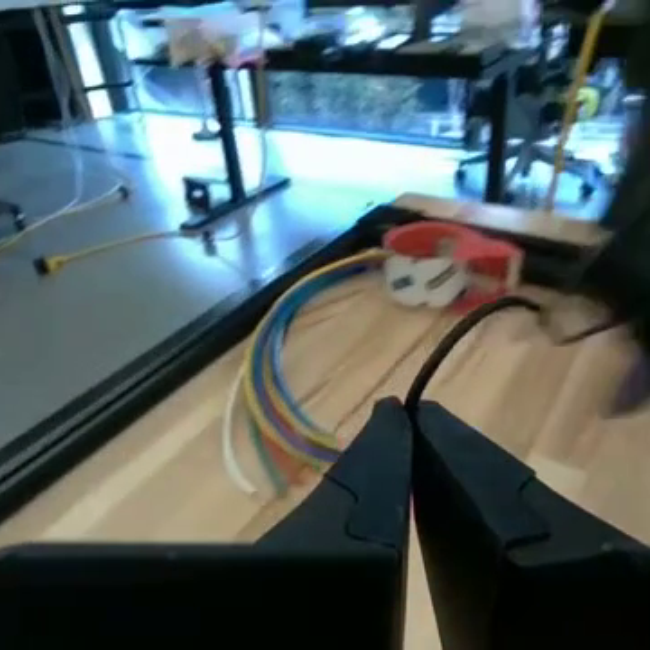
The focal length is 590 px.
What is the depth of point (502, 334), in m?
0.53
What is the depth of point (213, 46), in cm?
222.2
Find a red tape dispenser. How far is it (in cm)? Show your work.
Position in the image: (452, 268)
Edge pixels: (385, 266), (520, 266)
Size in pixels = 520 - 385 = 135 px
Physical size ~ 12.7 cm
Depth = focal length * physical size / size in pixels = 590 * 12.7 / 135 = 55.5 cm
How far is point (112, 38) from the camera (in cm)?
439.8
